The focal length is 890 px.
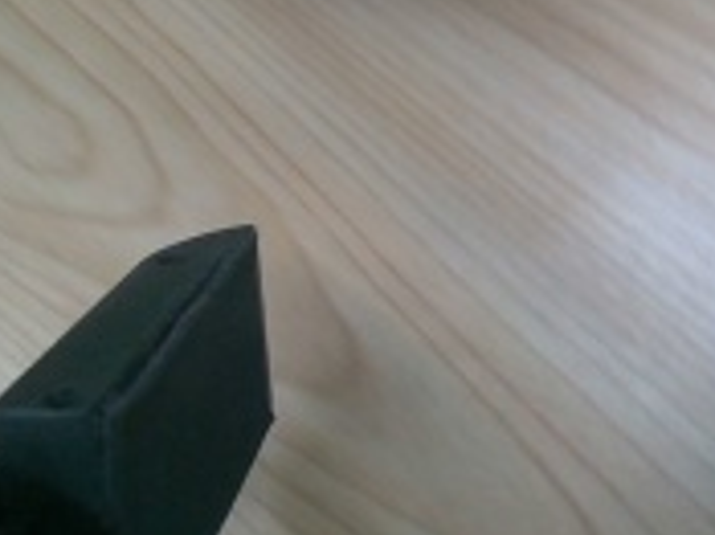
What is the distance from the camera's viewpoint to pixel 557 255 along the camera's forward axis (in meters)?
0.118

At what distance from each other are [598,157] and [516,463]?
45 mm

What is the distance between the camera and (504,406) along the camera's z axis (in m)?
0.111

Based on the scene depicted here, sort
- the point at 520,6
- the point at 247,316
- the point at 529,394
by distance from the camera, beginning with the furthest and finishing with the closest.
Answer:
the point at 520,6
the point at 529,394
the point at 247,316

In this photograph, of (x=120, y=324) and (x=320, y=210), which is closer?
(x=120, y=324)

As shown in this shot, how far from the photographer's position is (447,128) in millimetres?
128

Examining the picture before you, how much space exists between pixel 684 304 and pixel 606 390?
16 millimetres

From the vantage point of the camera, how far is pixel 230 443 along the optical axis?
8.7cm

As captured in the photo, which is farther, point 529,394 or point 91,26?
point 91,26

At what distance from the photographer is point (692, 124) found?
123mm

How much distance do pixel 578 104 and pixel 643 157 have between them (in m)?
0.013

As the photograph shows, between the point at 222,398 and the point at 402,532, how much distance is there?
0.117 feet

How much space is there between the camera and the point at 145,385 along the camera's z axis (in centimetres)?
6.9

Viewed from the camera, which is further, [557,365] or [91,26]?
[91,26]

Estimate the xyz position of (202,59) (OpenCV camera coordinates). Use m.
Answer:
(-0.023, -0.032, 0.139)

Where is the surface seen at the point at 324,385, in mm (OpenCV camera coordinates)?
(-4, 15, 116)

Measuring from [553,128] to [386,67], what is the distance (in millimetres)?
27

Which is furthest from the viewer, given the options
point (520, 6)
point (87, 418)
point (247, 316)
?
point (520, 6)

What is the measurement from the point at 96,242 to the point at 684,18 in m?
0.092

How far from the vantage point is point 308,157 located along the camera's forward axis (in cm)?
12.9

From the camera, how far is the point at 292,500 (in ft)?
0.364

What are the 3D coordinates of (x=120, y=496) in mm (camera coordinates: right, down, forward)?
(-16, 16, 65)

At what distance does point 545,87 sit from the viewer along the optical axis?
0.129 meters
